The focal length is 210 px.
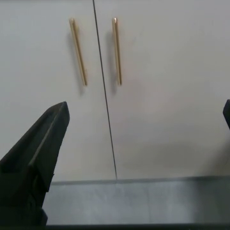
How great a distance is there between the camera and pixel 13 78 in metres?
0.48

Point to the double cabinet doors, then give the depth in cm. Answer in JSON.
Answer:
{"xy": [139, 128], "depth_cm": 57.7}

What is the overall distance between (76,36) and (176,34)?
191mm

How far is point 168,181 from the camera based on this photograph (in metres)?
0.83

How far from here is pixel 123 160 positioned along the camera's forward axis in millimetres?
673

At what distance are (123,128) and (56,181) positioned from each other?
355 millimetres

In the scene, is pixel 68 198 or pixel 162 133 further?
pixel 68 198

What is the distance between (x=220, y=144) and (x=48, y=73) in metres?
0.53

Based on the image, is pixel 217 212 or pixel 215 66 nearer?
pixel 215 66

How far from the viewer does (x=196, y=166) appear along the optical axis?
69.9 centimetres

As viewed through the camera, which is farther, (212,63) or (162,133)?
(162,133)

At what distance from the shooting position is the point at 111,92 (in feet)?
1.63

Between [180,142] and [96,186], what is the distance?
16.21 inches

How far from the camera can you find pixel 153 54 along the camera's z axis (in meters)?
0.43

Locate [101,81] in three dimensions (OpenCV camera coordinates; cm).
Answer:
(-3.0, -7.6, 47.6)

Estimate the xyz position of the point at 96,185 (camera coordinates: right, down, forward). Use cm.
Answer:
(-7.7, 28.4, 85.0)

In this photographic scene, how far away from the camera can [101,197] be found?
31.93 inches

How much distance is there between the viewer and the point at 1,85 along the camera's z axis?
0.49 m
